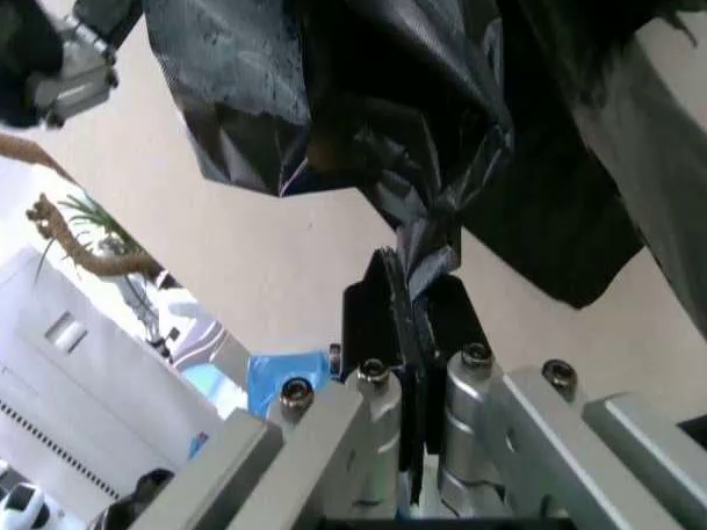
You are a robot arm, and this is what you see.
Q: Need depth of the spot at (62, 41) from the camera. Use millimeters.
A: 170 millimeters
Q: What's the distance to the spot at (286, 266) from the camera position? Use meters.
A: 0.541 meters
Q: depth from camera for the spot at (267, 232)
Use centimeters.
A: 52.0 centimeters
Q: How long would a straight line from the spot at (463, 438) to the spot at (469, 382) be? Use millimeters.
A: 12 millimeters
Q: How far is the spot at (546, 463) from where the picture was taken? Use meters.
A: 0.068 meters
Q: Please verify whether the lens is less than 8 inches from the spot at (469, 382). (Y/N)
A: Y
